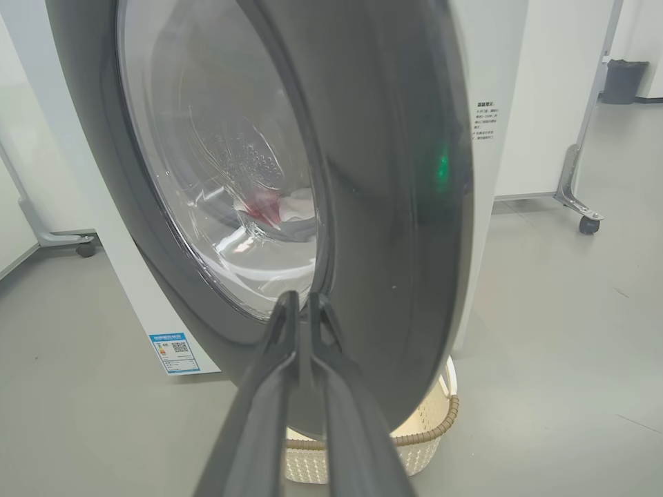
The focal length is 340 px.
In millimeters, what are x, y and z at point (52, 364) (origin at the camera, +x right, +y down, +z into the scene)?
(-524, 218, 571)

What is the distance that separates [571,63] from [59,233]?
153.4 cm

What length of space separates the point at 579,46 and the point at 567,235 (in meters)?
0.486

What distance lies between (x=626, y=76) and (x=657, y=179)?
1.601 m

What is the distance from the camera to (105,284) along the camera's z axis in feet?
2.675

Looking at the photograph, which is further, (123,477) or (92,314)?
(92,314)

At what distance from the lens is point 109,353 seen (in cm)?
61.0

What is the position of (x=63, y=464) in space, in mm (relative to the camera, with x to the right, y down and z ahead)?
(-383, 311, 426)

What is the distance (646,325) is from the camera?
2.360ft

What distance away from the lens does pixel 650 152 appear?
1.598 metres

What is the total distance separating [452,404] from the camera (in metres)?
0.413

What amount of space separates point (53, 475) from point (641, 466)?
0.832 m

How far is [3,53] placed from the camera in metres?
0.733

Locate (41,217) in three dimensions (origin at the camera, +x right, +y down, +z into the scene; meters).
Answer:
(-0.899, -0.098, 0.964)

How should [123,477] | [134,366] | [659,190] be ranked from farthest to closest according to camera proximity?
[659,190] > [134,366] > [123,477]

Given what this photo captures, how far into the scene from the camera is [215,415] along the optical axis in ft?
1.750

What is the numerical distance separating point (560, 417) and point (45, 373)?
35.13 inches

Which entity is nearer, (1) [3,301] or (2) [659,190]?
(1) [3,301]

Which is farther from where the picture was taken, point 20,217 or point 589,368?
point 20,217

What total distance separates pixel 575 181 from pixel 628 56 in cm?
199.8

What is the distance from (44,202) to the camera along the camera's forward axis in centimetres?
93.9

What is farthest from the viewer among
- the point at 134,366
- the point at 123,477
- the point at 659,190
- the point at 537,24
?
the point at 659,190

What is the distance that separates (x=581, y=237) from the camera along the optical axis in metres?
1.012
